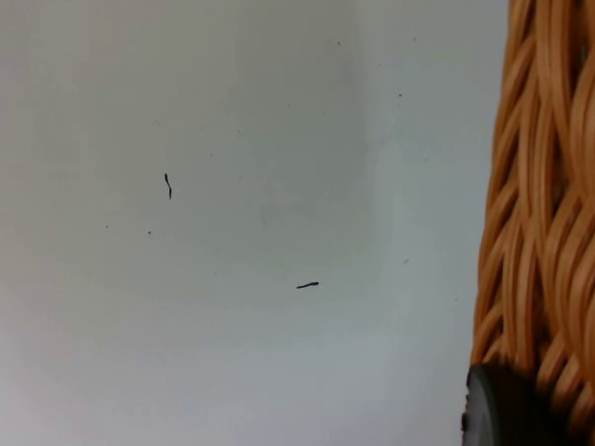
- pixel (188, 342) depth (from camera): 13.4 inches
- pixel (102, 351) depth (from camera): 12.8 inches
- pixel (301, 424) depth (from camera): 14.5 inches
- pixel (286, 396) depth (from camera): 14.3 inches
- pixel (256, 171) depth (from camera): 13.5 inches
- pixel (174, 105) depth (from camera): 12.7 inches
